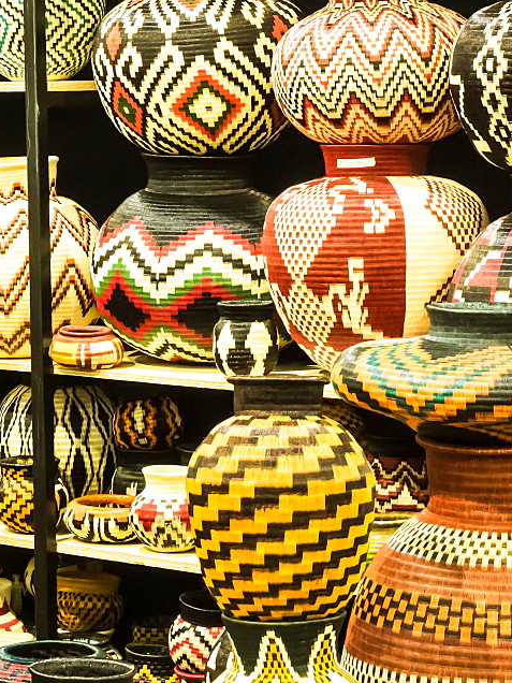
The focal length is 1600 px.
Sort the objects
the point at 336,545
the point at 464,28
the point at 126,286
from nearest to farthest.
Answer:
1. the point at 336,545
2. the point at 464,28
3. the point at 126,286

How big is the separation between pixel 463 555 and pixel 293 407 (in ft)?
0.89

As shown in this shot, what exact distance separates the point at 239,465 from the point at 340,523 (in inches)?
4.4

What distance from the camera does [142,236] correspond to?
9.50 ft

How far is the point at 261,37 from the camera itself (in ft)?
9.23

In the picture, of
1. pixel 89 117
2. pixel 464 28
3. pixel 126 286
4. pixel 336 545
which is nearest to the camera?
pixel 336 545

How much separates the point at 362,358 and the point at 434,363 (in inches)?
3.9

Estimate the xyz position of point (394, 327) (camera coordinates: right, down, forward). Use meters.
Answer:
(0.22, -0.02, 2.60)

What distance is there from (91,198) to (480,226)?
3.63 ft

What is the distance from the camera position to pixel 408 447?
268 cm

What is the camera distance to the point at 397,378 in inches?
65.3

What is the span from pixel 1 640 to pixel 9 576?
0.31 meters

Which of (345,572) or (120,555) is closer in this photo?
(345,572)

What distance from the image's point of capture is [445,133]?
2687 mm

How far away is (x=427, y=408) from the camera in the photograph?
163cm

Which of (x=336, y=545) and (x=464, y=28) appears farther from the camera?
(x=464, y=28)

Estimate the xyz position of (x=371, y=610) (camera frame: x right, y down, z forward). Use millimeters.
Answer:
(126, 292, 1751)

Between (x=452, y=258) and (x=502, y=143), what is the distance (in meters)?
0.27

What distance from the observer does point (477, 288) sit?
7.93 feet

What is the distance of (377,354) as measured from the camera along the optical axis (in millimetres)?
1741

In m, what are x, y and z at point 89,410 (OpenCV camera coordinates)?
(-0.34, 0.14, 3.24)

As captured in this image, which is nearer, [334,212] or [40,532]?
[334,212]

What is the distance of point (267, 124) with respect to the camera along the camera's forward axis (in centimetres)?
288
